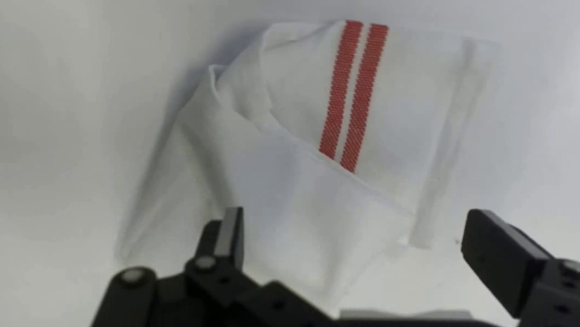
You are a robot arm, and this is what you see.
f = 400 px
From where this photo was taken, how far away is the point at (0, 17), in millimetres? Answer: Roughly 210 millimetres
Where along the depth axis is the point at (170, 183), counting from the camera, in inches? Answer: Roughly 10 inches
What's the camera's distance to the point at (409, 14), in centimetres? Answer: Roughly 23 centimetres
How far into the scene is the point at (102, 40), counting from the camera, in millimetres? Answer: Roughly 220 millimetres
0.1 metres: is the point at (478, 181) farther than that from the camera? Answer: Yep
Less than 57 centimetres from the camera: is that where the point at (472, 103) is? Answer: Yep
